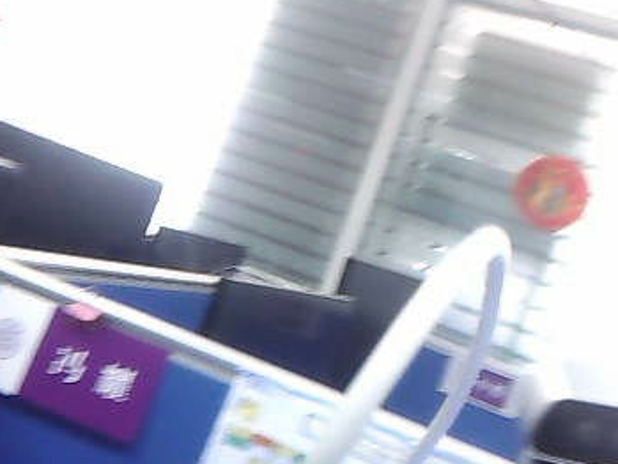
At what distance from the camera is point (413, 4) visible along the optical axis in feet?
6.871

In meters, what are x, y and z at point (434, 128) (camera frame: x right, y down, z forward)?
(0.319, -0.263, 2.015)

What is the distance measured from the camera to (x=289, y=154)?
212.6 cm

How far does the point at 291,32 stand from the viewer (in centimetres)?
219.1

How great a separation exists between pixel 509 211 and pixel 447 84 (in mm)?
369

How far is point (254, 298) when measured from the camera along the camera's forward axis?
42.87 inches

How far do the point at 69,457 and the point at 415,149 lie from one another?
57.10 inches

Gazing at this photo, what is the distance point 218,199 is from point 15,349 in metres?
1.443

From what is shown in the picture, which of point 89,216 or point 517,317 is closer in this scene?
point 89,216

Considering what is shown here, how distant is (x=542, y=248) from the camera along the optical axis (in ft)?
6.177

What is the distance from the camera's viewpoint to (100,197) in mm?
1422

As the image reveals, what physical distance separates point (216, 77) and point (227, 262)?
66.4cm

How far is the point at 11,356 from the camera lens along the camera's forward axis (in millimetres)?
738

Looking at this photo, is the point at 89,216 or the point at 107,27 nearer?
the point at 89,216

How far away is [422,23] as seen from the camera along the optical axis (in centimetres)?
207.0

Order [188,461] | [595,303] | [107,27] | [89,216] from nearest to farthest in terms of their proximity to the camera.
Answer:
1. [188,461]
2. [89,216]
3. [595,303]
4. [107,27]

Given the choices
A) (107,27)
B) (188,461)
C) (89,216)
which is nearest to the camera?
(188,461)

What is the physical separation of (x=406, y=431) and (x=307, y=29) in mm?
1691

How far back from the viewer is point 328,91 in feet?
6.970

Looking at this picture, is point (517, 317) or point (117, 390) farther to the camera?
point (517, 317)

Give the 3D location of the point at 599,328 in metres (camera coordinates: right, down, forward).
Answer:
(0.667, 0.222, 1.812)

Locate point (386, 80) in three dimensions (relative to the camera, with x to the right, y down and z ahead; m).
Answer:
(0.203, -0.395, 2.079)

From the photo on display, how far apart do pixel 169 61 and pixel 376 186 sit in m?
0.719
